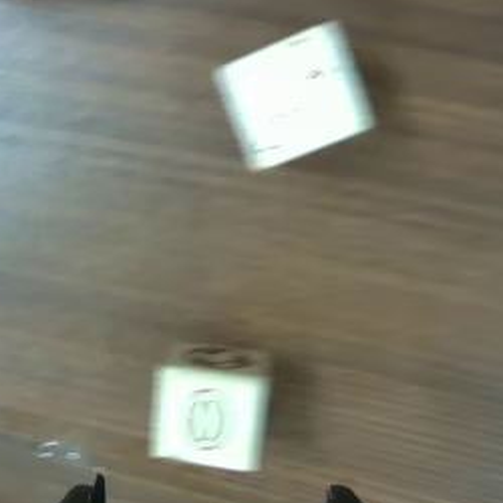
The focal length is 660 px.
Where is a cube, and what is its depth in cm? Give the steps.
Position in the image: (294, 97)
Edge pixels: (232, 121), (356, 72)
Apparent size = sqrt((356 - 232)**2 + (121 - 72)**2) = 133 px
Real size ~ 3.5 cm
Depth = focal length * real size / apparent size = 660 * 3.5 / 133 = 17.4 cm
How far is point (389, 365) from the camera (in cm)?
21.5
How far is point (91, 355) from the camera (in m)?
0.23
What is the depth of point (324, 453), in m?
0.22
